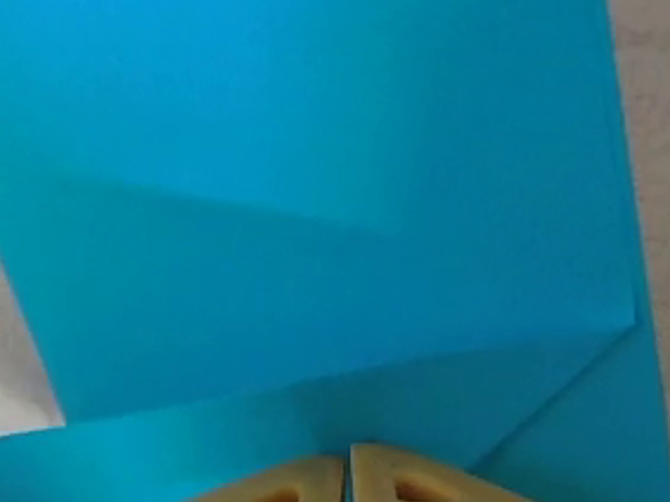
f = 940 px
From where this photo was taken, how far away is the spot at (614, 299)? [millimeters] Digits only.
76
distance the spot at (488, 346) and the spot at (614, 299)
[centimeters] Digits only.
1.5
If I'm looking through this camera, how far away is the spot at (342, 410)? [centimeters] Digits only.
10.5
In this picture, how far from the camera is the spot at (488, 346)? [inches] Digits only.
3.4
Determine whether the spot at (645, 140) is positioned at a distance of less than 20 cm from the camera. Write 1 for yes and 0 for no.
1
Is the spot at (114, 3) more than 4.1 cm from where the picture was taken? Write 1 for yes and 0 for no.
1
